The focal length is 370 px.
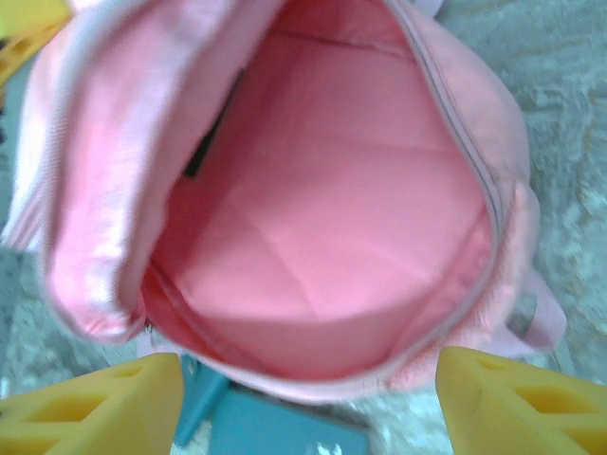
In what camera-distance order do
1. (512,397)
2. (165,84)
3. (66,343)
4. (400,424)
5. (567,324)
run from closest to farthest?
(512,397) → (165,84) → (567,324) → (400,424) → (66,343)

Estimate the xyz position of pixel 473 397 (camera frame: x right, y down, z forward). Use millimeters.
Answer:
(35, 35, 75)

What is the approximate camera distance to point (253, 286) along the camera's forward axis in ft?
0.840

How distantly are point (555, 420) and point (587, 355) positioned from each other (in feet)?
0.696

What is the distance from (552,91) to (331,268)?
8.11 inches

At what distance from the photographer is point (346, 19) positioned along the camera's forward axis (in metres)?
0.293

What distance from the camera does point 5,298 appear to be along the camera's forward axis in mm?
660

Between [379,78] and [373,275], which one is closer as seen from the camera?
[373,275]

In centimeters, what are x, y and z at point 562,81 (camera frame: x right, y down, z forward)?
(18.6, -10.6, 26.4)

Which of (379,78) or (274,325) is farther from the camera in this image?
(379,78)

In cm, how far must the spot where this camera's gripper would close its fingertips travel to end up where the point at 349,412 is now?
22.4

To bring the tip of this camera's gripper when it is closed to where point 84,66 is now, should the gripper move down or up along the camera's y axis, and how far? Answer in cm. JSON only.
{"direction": "up", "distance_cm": 9.7}

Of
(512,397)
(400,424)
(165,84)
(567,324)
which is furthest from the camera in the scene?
(400,424)

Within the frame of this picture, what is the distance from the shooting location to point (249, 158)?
0.294 m

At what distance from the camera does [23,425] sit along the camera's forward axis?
61mm

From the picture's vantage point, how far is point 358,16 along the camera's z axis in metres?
0.289

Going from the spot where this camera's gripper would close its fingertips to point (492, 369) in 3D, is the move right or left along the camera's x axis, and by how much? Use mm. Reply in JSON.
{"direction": "right", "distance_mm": 39}

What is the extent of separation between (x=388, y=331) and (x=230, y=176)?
164mm

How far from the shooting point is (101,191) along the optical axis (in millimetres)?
146

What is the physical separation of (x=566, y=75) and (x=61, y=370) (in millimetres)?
652

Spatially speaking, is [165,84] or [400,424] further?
[400,424]

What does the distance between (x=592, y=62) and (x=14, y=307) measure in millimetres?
818

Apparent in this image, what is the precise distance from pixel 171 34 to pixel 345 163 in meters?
0.151

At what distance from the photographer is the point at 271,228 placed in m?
0.270

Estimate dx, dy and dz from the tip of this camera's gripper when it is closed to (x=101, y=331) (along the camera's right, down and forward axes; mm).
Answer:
(-92, 11, 71)

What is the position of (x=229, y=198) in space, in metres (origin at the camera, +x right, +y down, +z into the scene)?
(-0.058, -0.023, 0.286)

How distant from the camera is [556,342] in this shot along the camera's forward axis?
0.230 m
